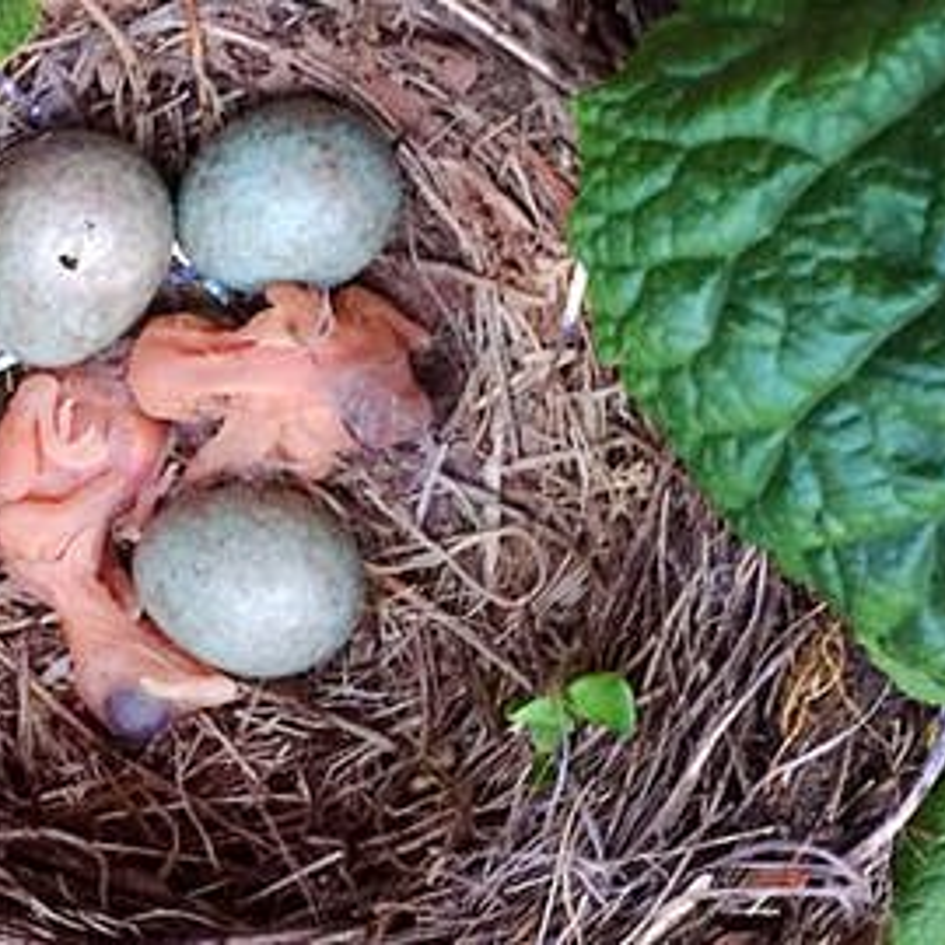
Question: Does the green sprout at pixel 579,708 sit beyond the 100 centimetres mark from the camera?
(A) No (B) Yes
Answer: (A)

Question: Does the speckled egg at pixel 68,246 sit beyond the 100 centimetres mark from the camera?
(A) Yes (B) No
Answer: (B)

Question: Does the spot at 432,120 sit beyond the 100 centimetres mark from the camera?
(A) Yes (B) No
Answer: (B)

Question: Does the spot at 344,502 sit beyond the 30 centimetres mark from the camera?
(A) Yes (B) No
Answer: (A)

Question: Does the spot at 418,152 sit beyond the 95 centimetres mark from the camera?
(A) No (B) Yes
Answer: (A)

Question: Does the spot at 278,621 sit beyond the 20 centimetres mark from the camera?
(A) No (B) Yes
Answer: (B)

